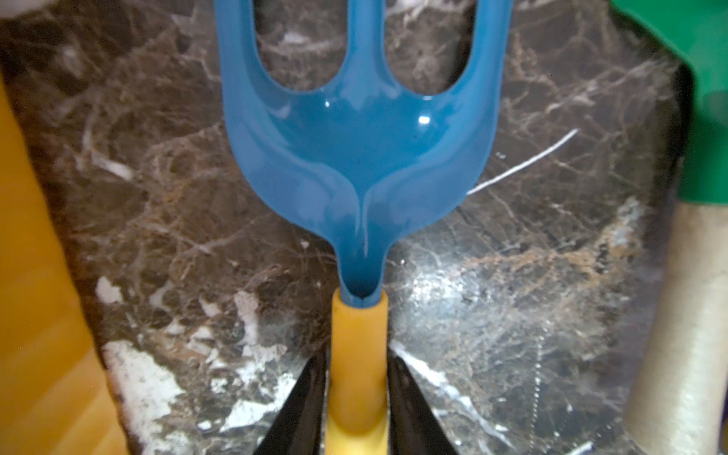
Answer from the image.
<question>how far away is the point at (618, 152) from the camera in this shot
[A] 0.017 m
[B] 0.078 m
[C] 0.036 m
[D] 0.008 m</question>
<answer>B</answer>
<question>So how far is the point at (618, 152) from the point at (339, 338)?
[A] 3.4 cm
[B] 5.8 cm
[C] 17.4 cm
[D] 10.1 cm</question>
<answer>D</answer>
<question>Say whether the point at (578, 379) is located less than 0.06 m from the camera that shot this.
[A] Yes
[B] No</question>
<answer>B</answer>
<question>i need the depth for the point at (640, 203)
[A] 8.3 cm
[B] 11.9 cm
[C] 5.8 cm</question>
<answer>A</answer>
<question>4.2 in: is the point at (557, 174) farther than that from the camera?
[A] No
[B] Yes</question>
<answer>A</answer>
